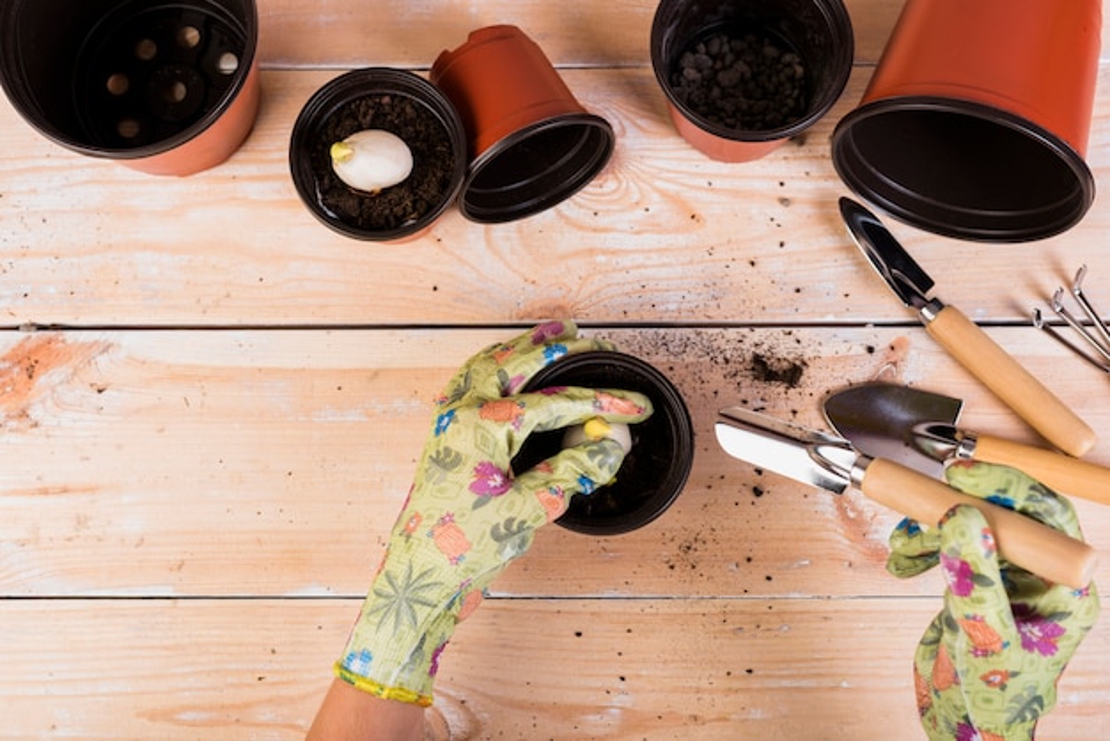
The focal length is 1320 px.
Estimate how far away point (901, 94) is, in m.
0.644
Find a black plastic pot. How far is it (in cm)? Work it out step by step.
Pixel: (646, 452)
Endpoints: (601, 351), (639, 527)
Span in pixels = sqrt((639 - 601)^2 + (527 - 351)^2) = 180 px
Physical span ≈ 9.6 cm
Distance from the camera = focal length * physical span / span in pixels = 1320 * 9.6 / 180 = 70.4 cm
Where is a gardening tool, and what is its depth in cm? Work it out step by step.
Pixel: (896, 491)
Endpoints: (719, 421), (1094, 566)
Span in pixels = sqrt((1094 - 719)^2 + (566 - 421)^2) = 402 px
Physical span ≈ 18.7 cm
Distance from the camera = focal length * physical span / span in pixels = 1320 * 18.7 / 402 = 61.4 cm
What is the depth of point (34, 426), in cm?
74.5
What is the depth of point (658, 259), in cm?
75.2
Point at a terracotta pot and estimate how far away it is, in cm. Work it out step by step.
Pixel: (518, 126)
Endpoints: (476, 31), (554, 204)
Span in pixels = sqrt((554 - 476)^2 + (204 - 31)^2) = 190 px
Physical span ≈ 10.1 cm
Distance from the camera = focal length * physical span / span in pixels = 1320 * 10.1 / 190 = 70.2 cm
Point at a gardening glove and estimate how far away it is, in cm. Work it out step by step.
Pixel: (477, 504)
Endpoints: (364, 688), (580, 341)
Span in pixels = sqrt((580 - 364)^2 + (688 - 341)^2) = 409 px
Physical span ≈ 20.7 cm
Distance from the camera = focal length * physical span / span in pixels = 1320 * 20.7 / 409 = 66.8 cm
